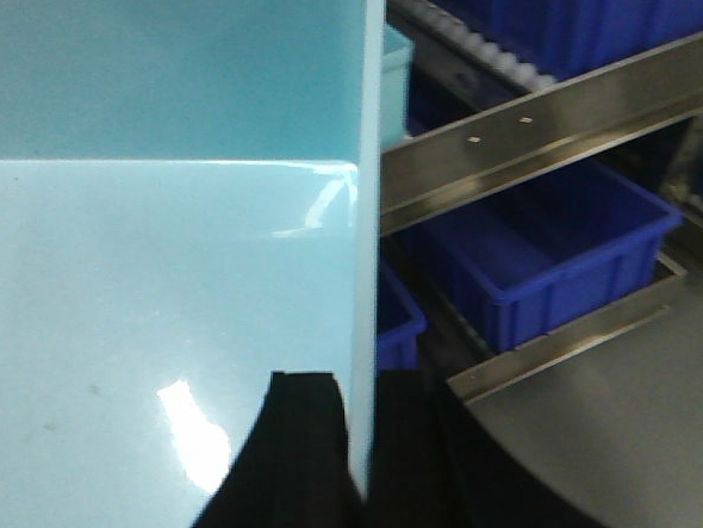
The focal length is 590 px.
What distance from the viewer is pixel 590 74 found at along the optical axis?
2.127 feet

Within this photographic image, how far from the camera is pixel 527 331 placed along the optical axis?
37.10 inches

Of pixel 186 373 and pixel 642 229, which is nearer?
pixel 186 373

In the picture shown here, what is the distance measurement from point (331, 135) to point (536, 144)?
0.519m

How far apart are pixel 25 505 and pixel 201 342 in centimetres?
7.5

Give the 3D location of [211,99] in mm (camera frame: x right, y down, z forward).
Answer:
(-53, -62, 224)

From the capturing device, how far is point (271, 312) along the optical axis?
0.219 meters

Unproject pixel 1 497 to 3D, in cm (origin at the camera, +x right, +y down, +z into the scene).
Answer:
(-11.4, 7.6, 19.6)

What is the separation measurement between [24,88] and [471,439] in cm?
22.4

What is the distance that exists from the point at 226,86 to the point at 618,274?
2.727ft

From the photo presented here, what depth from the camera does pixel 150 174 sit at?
0.236m

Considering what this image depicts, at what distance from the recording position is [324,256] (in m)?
0.231

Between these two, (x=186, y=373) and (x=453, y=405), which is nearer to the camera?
(x=453, y=405)

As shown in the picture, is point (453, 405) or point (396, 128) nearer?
point (453, 405)

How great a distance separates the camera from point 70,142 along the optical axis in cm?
22.7

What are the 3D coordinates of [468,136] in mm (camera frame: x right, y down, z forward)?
(128, -139, 643)

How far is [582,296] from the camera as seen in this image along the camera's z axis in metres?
0.928

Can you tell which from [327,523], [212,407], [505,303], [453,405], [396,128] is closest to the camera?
[327,523]

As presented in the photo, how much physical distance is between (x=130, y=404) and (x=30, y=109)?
11.9 centimetres

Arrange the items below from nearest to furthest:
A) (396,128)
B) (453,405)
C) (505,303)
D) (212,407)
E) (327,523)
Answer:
(327,523)
(453,405)
(212,407)
(396,128)
(505,303)

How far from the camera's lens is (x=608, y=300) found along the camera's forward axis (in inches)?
36.54

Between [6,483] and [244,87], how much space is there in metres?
0.161

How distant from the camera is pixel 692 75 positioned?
72.8 cm
